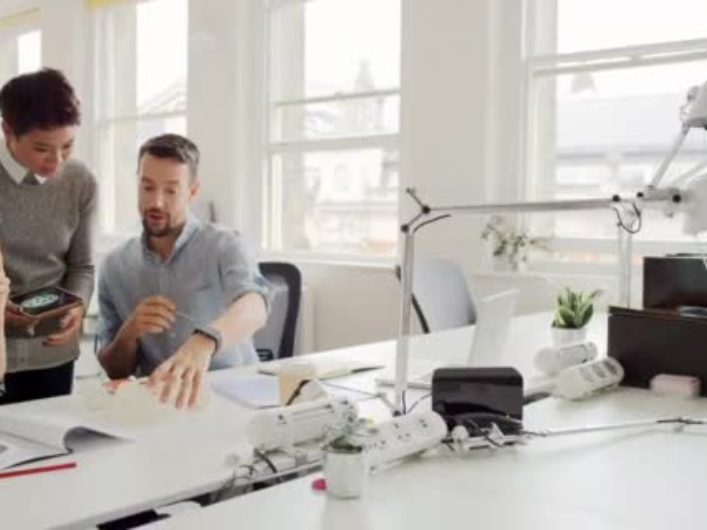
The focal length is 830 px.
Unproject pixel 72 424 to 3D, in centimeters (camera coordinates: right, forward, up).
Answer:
(-49, 142, -28)

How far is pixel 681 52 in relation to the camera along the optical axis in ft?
11.7

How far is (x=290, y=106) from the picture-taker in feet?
16.6

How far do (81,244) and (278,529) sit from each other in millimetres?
1456

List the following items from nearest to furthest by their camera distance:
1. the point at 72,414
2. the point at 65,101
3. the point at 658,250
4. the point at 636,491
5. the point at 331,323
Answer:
the point at 636,491 → the point at 72,414 → the point at 65,101 → the point at 658,250 → the point at 331,323

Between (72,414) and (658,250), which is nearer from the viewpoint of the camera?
(72,414)

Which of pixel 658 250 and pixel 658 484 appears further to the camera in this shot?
pixel 658 250

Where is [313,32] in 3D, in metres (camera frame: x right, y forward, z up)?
(-0.24, 4.97, 1.40)

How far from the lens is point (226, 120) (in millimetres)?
5135

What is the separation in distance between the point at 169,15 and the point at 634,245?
3.64 m

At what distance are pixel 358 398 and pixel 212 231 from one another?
72 centimetres

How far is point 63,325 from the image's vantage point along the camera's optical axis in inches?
81.6

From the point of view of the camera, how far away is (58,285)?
2.22m

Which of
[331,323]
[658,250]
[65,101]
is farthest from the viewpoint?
[331,323]

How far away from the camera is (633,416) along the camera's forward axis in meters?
1.63

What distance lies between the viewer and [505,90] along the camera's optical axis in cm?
401

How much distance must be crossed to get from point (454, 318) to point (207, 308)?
129cm

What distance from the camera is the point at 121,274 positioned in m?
2.28

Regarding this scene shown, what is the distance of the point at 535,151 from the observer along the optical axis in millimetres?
4033

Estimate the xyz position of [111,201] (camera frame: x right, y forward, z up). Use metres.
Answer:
(-1.82, 6.19, 0.48)

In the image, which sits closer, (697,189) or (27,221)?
(697,189)

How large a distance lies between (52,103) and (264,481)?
3.89ft

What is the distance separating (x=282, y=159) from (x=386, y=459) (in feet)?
13.2
